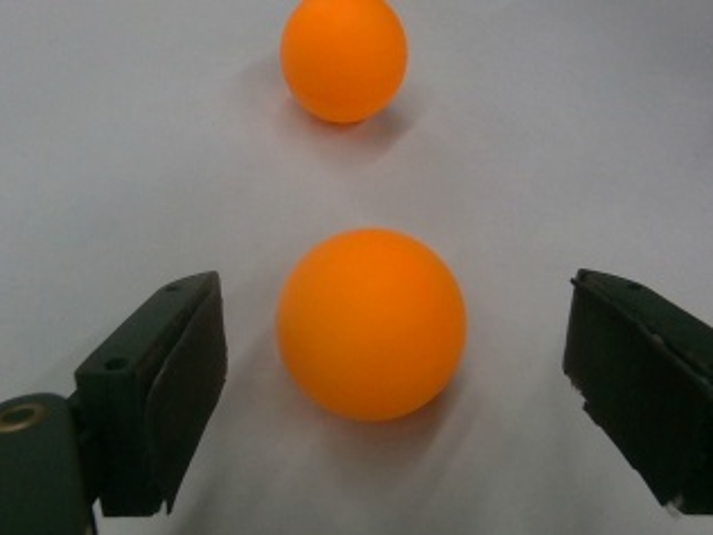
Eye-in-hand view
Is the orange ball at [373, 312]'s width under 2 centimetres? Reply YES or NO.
NO.
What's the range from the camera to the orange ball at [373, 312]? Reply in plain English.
Estimated at 8.9 centimetres.
